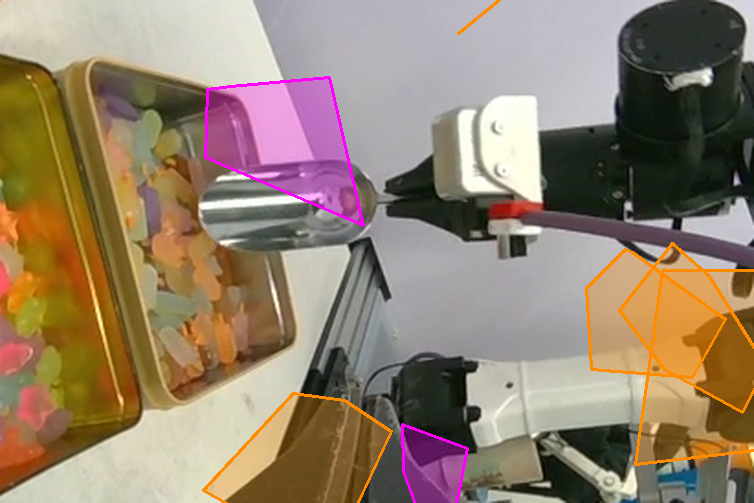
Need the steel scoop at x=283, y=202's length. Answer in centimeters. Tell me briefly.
11.2 centimeters, roughly.

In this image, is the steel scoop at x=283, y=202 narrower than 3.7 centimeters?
No

